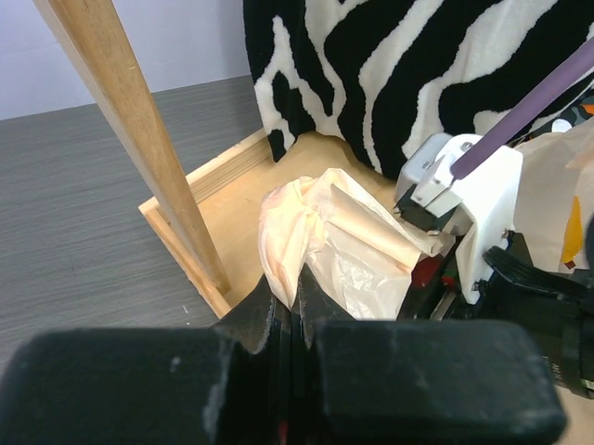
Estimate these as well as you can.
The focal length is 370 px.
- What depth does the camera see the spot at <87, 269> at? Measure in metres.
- 0.449 m
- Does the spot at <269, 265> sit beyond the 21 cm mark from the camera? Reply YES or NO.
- NO
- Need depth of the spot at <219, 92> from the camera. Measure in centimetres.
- 58.8 cm
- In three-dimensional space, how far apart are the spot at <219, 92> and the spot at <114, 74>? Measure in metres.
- 0.491 m
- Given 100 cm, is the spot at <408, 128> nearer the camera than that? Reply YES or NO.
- YES
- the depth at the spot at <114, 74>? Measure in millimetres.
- 128 mm
